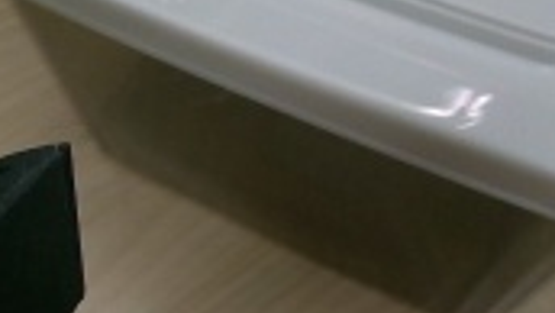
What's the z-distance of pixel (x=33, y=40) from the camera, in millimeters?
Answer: about 337 millimeters
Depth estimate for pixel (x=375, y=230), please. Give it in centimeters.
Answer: about 28.0 centimeters
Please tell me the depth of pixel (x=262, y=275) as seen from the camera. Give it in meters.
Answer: about 0.271 meters
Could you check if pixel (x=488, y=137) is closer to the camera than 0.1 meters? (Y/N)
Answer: N
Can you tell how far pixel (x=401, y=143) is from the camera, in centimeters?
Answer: about 16.1 centimeters
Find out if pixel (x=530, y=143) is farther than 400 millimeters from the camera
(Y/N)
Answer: N
